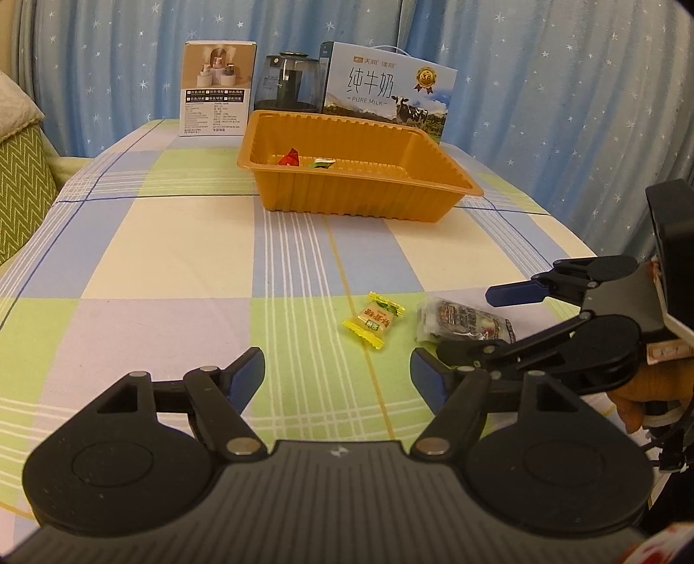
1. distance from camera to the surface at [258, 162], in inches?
14.5
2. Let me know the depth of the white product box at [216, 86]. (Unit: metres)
0.492
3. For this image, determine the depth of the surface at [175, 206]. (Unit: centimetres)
32.6
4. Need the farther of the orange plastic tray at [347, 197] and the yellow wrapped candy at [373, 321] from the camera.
orange plastic tray
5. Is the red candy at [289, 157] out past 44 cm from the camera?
nope
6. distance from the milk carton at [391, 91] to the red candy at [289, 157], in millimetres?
363
